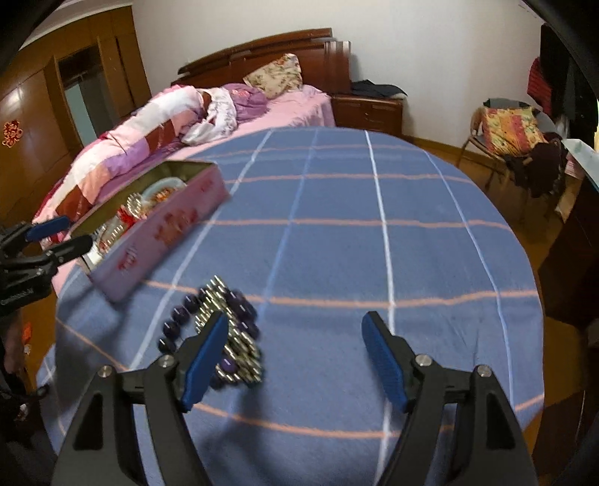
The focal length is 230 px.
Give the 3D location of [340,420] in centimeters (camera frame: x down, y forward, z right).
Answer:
(9.0, 10.0, 2.6)

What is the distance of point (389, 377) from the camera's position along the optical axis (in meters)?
0.072

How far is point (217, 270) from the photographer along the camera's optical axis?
7.69 inches

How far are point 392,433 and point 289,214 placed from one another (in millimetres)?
209

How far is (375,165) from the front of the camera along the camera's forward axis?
0.904 ft

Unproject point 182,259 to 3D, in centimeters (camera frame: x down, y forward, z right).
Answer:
(0.4, 21.1, -10.9)

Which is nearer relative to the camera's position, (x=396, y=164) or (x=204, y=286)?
(x=204, y=286)

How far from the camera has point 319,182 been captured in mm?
266

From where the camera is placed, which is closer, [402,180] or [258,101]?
[402,180]

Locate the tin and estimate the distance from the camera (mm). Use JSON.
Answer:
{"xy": [161, 232], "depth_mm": 209}

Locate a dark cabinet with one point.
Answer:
[572,254]

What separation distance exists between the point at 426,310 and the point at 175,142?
120.3 cm

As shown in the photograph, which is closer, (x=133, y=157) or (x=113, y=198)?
(x=113, y=198)

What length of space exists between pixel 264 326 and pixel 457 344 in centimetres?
13.2

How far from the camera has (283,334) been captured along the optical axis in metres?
0.147

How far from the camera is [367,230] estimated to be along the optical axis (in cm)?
20.0

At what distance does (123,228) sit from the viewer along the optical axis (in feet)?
0.806

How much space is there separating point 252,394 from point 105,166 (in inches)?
41.92

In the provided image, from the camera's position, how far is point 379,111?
1298mm
